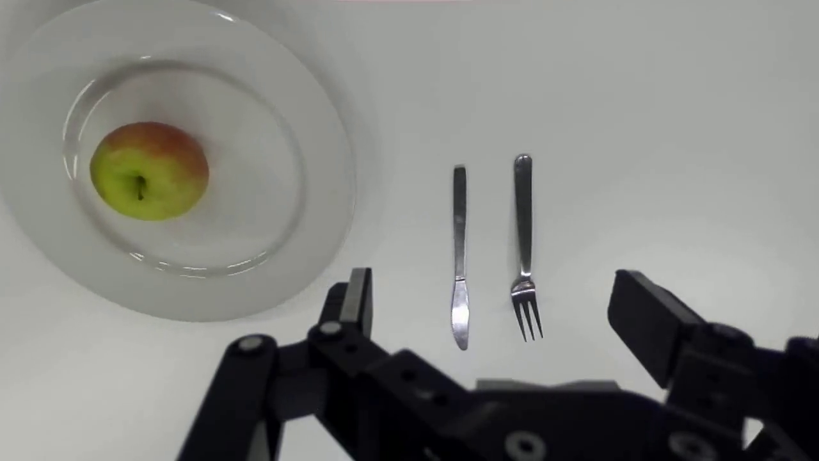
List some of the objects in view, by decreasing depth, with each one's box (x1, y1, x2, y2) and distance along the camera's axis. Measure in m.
1. silver knife: [451, 166, 469, 350], 0.436 m
2. silver fork: [511, 154, 543, 341], 0.435 m
3. white plate: [0, 0, 355, 321], 0.367 m
4. red and green apple: [90, 122, 209, 221], 0.280 m

